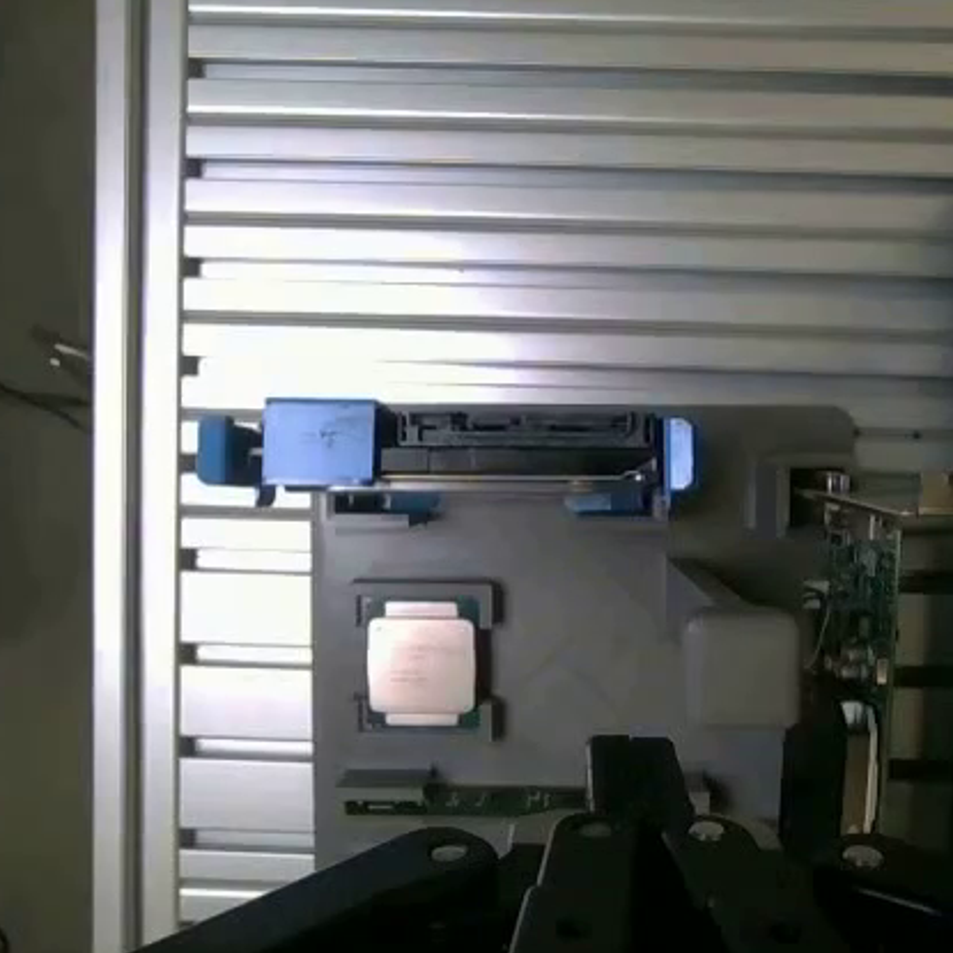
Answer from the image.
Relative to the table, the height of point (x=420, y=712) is 2.2 cm.
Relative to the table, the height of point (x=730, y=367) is 0.0 cm.
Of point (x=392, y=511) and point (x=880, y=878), point (x=880, y=878) is higher.
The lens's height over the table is 37.1 cm.
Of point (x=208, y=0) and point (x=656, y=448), point (x=656, y=448) is higher.
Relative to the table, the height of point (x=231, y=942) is 28.8 cm.
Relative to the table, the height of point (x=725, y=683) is 14.5 cm.
